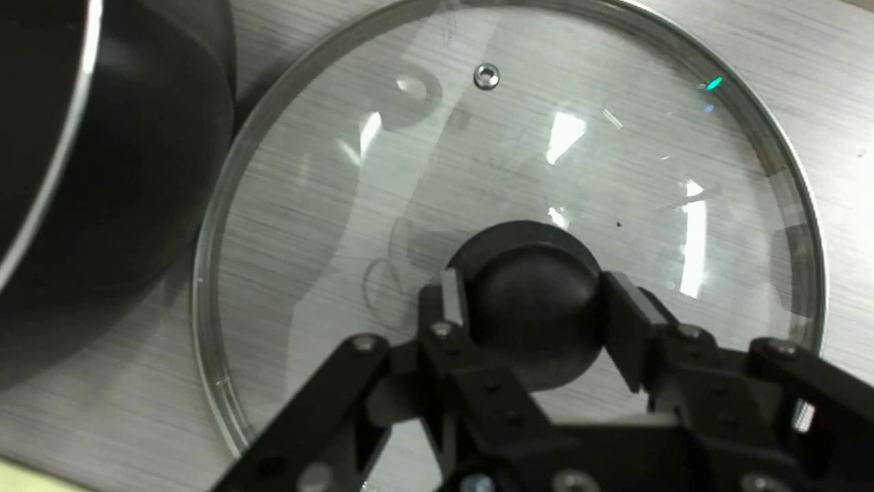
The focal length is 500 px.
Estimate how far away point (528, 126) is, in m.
0.21
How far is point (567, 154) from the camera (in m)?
0.21
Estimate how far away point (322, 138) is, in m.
0.21
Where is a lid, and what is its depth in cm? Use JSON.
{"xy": [472, 115], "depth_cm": 20.7}
